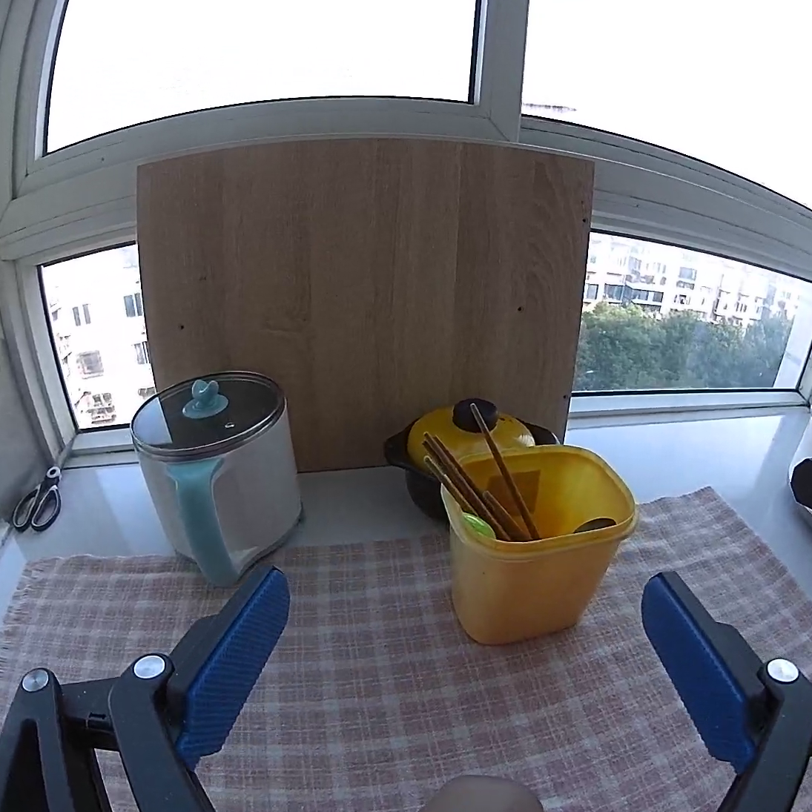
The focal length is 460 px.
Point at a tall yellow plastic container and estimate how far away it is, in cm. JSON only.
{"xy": [510, 592], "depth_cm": 32.8}
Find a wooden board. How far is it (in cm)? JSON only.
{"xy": [394, 280], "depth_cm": 49.9}
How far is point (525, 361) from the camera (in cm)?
59.0
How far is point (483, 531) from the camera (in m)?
0.312
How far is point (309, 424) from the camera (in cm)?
55.4
